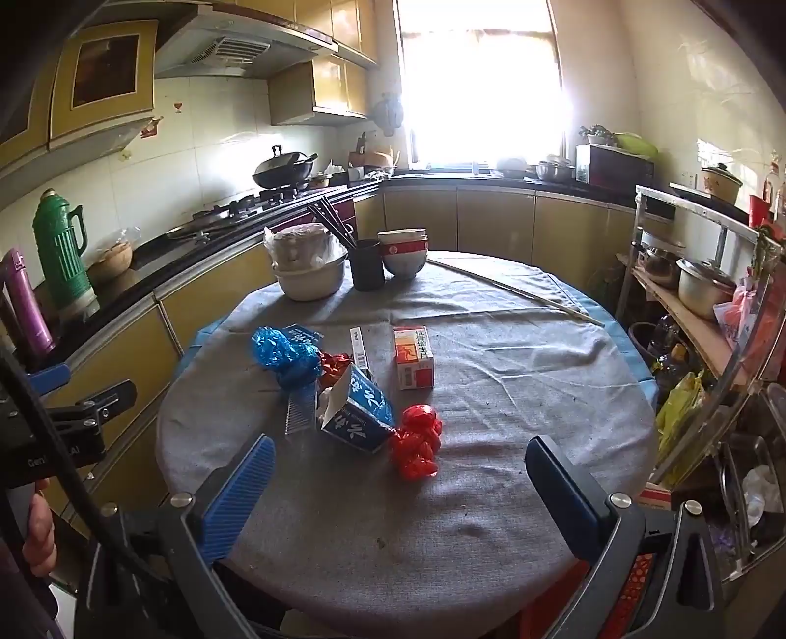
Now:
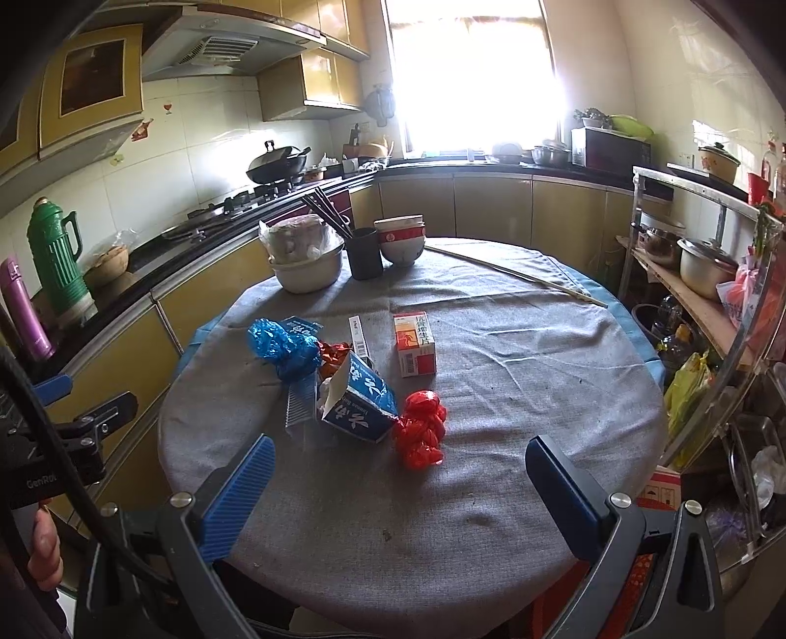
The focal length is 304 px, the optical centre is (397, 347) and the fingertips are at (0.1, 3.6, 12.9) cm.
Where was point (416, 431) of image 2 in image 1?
[412, 443]
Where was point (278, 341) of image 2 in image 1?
[281, 349]
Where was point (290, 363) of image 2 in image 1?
[291, 372]
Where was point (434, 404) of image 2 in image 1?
[430, 418]
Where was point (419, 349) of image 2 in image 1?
[418, 363]
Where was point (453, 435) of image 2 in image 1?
[448, 448]
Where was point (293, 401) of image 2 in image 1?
[292, 409]
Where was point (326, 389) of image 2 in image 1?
[326, 398]
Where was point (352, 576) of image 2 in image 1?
[346, 581]
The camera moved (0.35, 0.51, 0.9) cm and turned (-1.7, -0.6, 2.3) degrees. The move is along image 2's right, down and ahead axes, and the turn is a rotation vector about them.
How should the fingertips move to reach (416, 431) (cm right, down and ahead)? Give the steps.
In image 1: (412, 443)
Lens distortion: small
Without the rotation = (412, 443) rotated by (1.7, 0.6, -2.3) degrees = (419, 432)
Shift in x = 419 - 416 = 3 px, too small to triangulate
Estimated depth ≈ 27.7 cm
Right of the camera ≈ 1.8 cm
Down from the camera ≈ 7.9 cm
From the fingertips = (right, down, depth) - fingertips = (1.8, 7.9, 27.7) - (0.1, 3.6, 12.9) = (1.7, 4.3, 14.8) cm
Is that point where the fingertips would close? no
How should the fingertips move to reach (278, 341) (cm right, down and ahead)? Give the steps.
In image 1: (281, 349)
Lens distortion: small
Without the rotation = (281, 349) rotated by (1.7, 0.6, -2.3) degrees = (285, 345)
Shift in x = 285 - 278 = 7 px, too small to triangulate
Estimated depth ≈ 33.6 cm
Right of the camera ≈ -14.0 cm
Down from the camera ≈ -0.7 cm
From the fingertips = (right, down, depth) - fingertips = (-14.0, -0.7, 33.6) - (0.1, 3.6, 12.9) = (-14.1, -4.3, 20.7) cm
Is that point where the fingertips would close? no
